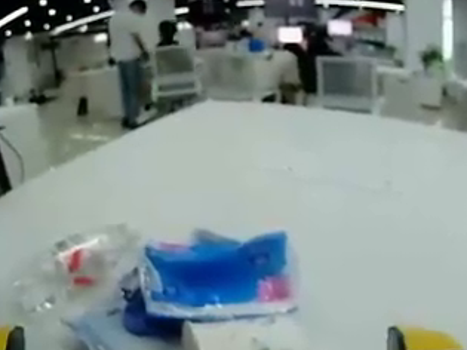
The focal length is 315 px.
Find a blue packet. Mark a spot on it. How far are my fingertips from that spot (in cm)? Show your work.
Where the fingertips would meet: at (228, 322), depth ≈ 12.8 cm
Blue packet: at (215, 271), depth ≈ 27.9 cm
Forward = object depth − fingertip depth = 27.9 − 12.8 = 15.1 cm
Right of the fingertips ≈ 0.1 cm
Down from the fingertips ≈ 1.5 cm
Straight-line distance = √(forward² + right² + down²) = √(15.1² + 0.1² + 1.5²) = 15.2 cm
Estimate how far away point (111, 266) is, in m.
0.38
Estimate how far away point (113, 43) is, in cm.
336.3
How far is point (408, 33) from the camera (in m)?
3.95
